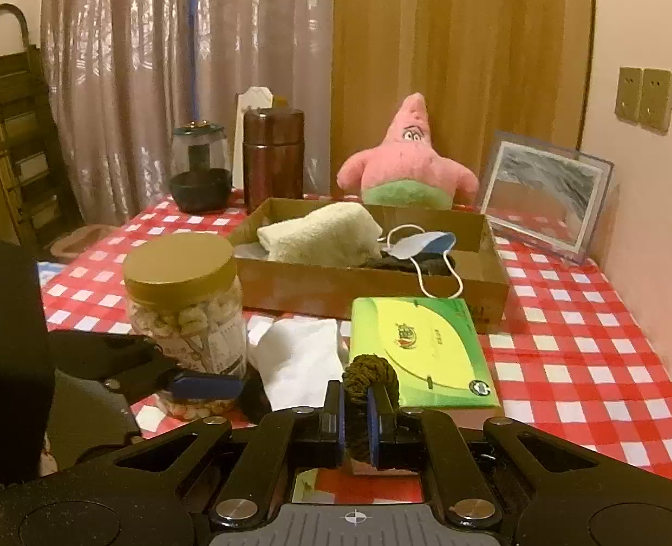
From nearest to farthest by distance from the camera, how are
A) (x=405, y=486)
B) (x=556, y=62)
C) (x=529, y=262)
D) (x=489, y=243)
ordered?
(x=405, y=486), (x=489, y=243), (x=529, y=262), (x=556, y=62)

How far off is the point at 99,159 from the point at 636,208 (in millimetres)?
2265

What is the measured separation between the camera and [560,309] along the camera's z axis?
0.46m

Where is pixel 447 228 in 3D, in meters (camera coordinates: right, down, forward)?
(0.167, -0.067, 0.591)

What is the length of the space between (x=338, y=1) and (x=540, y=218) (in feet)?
1.79

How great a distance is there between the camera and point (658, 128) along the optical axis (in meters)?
0.39

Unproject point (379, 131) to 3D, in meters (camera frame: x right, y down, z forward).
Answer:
(0.082, -0.277, 0.757)

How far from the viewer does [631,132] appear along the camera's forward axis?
0.47 metres

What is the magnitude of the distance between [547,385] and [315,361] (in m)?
0.23

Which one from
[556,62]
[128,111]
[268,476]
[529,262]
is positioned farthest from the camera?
[128,111]

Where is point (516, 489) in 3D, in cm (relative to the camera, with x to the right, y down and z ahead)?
(3.6, 4.3, 6.6)

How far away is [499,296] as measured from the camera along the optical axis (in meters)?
0.40

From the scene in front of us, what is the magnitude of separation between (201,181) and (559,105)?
0.71 meters

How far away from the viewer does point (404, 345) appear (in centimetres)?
27.7

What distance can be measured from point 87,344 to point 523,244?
636 millimetres

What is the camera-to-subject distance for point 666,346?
0.36m

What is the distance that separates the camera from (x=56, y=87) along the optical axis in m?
1.71

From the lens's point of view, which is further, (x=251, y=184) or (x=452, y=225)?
(x=251, y=184)

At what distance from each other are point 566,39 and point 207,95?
1.46m

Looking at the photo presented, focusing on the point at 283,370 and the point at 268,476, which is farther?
the point at 283,370

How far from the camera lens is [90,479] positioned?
61 millimetres

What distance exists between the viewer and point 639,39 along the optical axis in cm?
40.7

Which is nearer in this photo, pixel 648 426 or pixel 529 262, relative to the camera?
pixel 648 426
